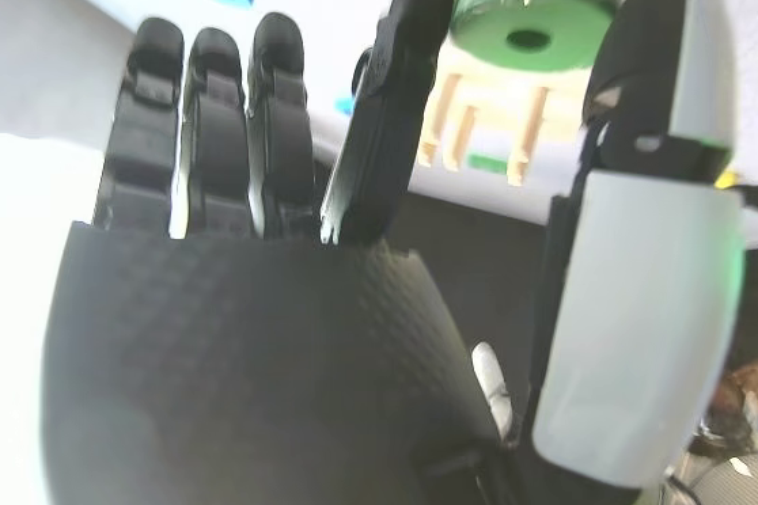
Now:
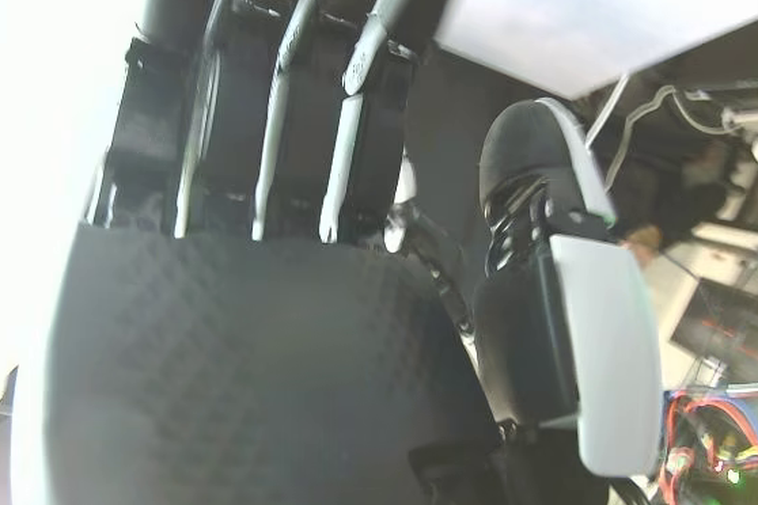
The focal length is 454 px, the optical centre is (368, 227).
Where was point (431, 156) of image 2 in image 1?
[513, 319]
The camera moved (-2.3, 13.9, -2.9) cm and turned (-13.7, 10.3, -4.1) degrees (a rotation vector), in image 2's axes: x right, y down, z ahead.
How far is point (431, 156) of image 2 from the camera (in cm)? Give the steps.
In image 1: (513, 319)
Lens distortion: small
Without the rotation = (513, 319) rotated by (13.7, -10.3, 4.1) degrees = (422, 214)
Parallax in y = 214 − 156 = 58 px
Pixels from centre = 214 − 227 = -13 px
Depth = (focal length × move down − pixels from centre × move ahead) ÷ parallax = (454 × 13.9 − (-13) × (-2.9)) ÷ 58 = (6310.6 − 37.7) ÷ 58 = 6272.9 ÷ 58 = 108.2 cm
